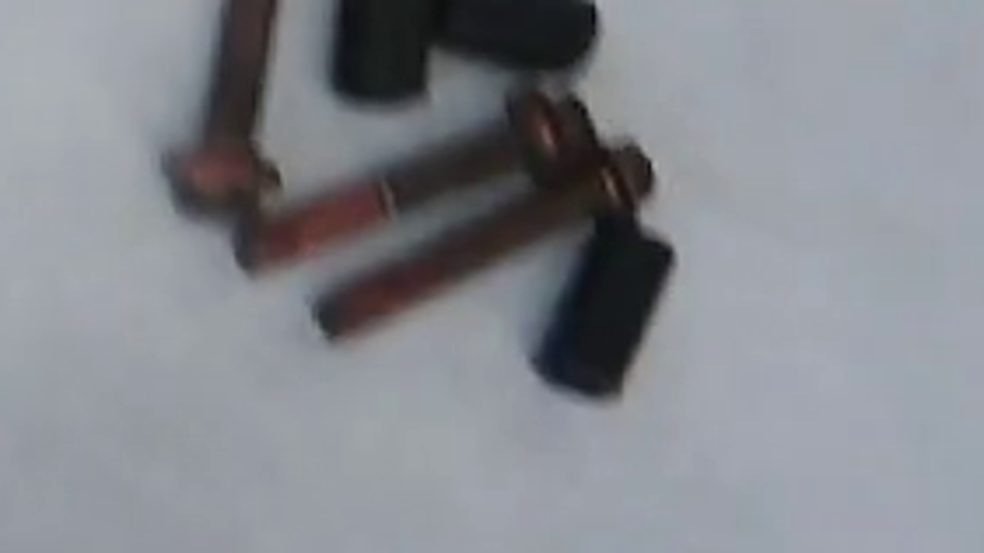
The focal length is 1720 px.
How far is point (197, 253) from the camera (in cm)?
29.3
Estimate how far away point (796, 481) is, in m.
0.36
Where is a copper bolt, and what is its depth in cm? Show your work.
Position in the image: (544, 134)
Edges: (251, 269), (583, 111)
Size in pixels = sqrt((583 - 251)**2 + (269 - 111)**2) = 368 px
Physical size ~ 6.9 cm
Depth = focal length * physical size / size in pixels = 1720 * 6.9 / 368 = 32.2 cm
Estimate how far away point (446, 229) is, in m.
0.32
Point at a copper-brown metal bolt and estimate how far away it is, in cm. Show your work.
Position in the image: (614, 187)
Edges: (323, 330), (648, 166)
Size in pixels = sqrt((648 - 323)**2 + (330 - 166)**2) = 364 px
Physical size ~ 6.8 cm
Depth = focal length * physical size / size in pixels = 1720 * 6.8 / 364 = 32.1 cm
